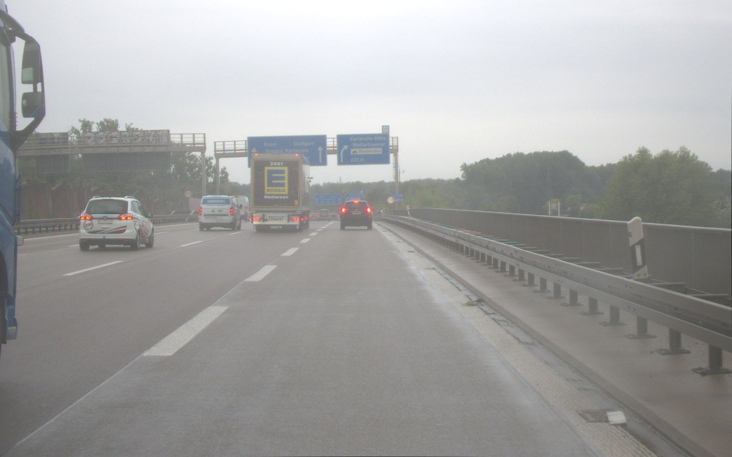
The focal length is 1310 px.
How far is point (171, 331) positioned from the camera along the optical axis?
15.1 m

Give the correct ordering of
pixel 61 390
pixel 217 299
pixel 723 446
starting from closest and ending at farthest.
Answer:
pixel 723 446 → pixel 61 390 → pixel 217 299

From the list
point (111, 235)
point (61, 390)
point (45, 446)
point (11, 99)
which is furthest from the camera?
point (111, 235)

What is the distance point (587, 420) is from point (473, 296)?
11.3 metres

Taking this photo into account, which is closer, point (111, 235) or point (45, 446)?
point (45, 446)

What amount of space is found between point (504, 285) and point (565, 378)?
1030 centimetres

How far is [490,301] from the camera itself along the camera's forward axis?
19.5 m

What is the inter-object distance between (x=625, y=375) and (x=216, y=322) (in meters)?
6.94

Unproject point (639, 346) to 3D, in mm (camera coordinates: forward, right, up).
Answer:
(12517, 2645, -1166)

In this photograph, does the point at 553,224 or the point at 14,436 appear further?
the point at 553,224

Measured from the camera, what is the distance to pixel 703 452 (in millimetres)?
7644

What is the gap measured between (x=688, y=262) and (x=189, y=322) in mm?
6241

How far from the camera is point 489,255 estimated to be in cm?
3016

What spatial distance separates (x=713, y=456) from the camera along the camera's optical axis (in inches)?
291

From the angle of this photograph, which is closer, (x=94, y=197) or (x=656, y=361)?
(x=656, y=361)

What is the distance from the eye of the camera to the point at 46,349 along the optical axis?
13.4 metres

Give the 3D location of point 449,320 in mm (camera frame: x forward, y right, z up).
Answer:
(16938, 1113, -1249)

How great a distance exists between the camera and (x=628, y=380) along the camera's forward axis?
33.8 feet

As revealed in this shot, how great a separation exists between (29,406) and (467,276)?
51.4 feet

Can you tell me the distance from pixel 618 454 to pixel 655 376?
3542 mm

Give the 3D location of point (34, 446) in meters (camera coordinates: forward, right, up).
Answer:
(8.21, -2.07, -1.39)

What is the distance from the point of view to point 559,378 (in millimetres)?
11157

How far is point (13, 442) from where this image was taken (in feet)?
27.3
